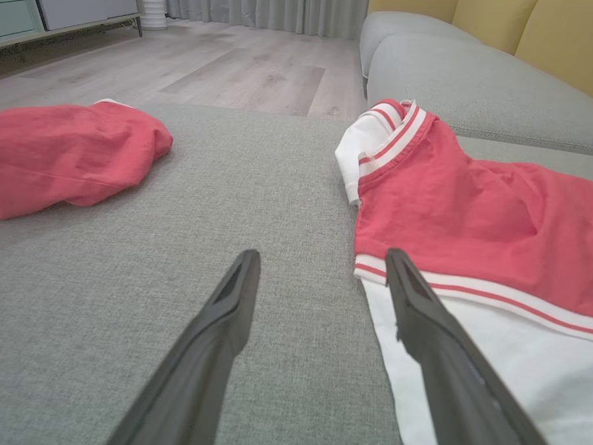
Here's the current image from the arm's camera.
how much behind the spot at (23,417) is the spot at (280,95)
By about 153.0 cm.
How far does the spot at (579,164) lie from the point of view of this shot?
It's about 34.2 cm away.
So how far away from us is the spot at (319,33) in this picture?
333.4 cm, roughly.
